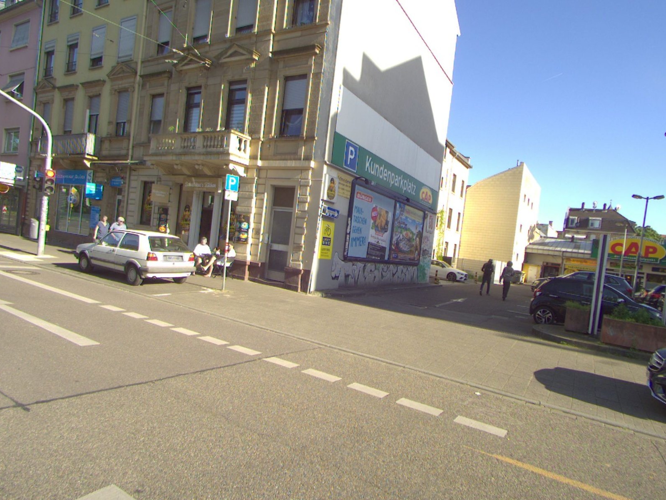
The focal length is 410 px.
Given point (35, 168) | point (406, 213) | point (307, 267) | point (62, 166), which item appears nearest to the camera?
point (307, 267)

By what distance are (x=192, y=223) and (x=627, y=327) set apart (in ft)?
47.4

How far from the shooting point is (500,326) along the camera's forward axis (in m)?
11.0

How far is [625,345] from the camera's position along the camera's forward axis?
897 cm

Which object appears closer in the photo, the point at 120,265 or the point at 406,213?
the point at 120,265

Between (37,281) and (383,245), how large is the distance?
11890 mm

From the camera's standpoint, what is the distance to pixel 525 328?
11.1m

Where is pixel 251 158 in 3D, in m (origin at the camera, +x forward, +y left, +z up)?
(14.67, 2.86, 3.09)

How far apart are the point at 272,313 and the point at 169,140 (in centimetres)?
960

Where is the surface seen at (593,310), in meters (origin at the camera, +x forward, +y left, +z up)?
(9.89, -6.39, -1.43)

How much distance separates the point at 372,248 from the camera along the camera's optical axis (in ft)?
54.6

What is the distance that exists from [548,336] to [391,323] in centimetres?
379

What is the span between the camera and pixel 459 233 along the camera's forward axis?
45426 millimetres

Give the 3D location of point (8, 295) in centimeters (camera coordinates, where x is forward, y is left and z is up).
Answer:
(794, 616, -83)

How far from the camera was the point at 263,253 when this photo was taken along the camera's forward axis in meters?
14.5

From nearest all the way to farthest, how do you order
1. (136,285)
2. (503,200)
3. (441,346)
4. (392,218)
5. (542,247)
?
1. (441,346)
2. (136,285)
3. (392,218)
4. (503,200)
5. (542,247)

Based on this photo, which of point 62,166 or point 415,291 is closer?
point 415,291

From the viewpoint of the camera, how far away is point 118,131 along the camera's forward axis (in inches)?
788

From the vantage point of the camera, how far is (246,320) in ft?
28.4

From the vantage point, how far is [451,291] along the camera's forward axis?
20.3 meters

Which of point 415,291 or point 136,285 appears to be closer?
point 136,285

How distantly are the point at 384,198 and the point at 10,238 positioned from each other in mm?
20162

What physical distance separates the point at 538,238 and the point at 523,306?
46078mm
